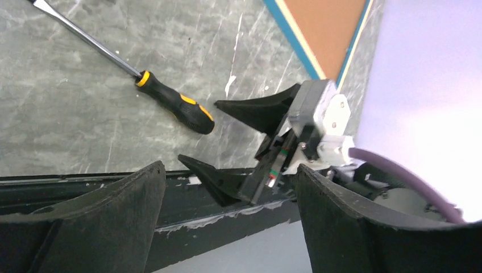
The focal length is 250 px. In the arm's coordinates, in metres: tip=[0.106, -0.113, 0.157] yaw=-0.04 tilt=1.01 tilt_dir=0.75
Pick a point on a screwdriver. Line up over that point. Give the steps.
Screwdriver: at (193, 116)
Going straight down, the gripper lands at: (122, 130)
Error right in the picture ≈ 0.067 m
Error up in the picture ≈ 0.011 m
Picture right, in the arm's axes = (cos(yaw), sin(yaw)) = (cos(-0.04), sin(-0.04)) = (0.999, -0.040)
Picture up, in the arm's axes = (-sin(yaw), cos(yaw)) = (0.040, 0.999)
Move = error right × picture right + error up × picture up = 0.067 × (0.999, -0.040) + 0.011 × (0.040, 0.999) = (0.067, 0.008) m
Target = tip + move = (0.106, -0.113) + (0.067, 0.008) = (0.173, -0.105) m
Length of the move = √(0.067² + 0.008²) = 0.067 m
Lined up to begin with (within 0.02 m)? 0.067 ≥ 0.02, so no
